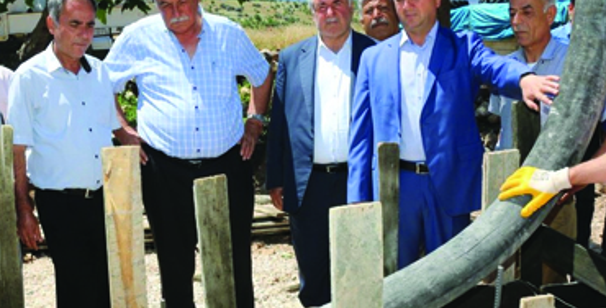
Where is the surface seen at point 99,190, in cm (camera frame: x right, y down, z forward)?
(-98, 18, 415)

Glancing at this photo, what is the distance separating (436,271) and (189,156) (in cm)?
158

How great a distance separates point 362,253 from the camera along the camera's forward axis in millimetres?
2388

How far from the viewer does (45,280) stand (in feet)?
20.8

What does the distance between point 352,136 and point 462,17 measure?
645 inches

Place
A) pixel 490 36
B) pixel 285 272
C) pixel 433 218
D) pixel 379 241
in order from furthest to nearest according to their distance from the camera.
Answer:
pixel 490 36
pixel 285 272
pixel 433 218
pixel 379 241

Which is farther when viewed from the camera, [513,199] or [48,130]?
[48,130]

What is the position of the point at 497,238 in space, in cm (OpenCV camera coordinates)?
(73, 32, 330)

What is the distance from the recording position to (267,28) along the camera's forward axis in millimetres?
40053

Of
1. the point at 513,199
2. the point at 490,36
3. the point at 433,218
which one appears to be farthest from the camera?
the point at 490,36

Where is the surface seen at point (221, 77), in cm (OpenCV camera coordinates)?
(-41, -39, 445)

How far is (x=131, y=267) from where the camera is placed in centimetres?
231

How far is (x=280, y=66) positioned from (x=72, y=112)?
3.76 ft

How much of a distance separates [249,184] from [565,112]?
5.70ft

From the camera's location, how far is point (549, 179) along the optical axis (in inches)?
130

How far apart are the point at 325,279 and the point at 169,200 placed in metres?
0.90

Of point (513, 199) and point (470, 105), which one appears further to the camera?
point (470, 105)

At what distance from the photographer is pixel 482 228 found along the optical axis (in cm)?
333

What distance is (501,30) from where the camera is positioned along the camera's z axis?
19.3 metres

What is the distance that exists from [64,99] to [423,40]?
172cm

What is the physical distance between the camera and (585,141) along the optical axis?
3538 millimetres

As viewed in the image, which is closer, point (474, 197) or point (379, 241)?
point (379, 241)

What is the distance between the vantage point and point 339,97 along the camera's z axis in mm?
4491
